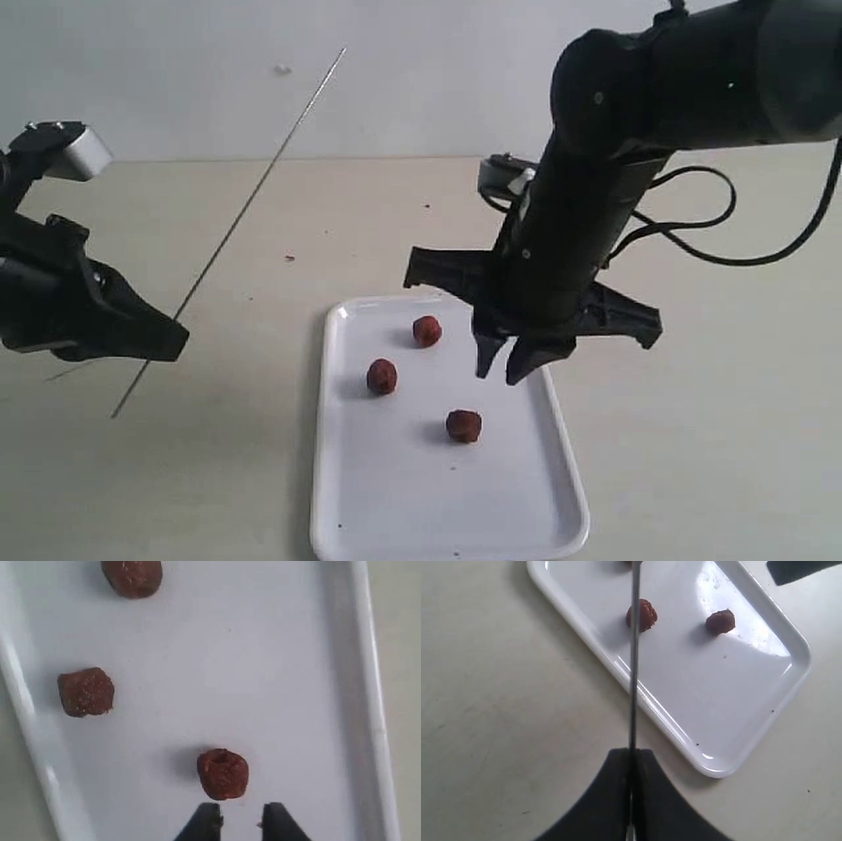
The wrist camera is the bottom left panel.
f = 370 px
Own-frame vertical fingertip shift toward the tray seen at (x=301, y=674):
Up.
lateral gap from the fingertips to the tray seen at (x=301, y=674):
2.9 cm to the right.
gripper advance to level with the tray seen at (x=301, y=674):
7.5 cm.
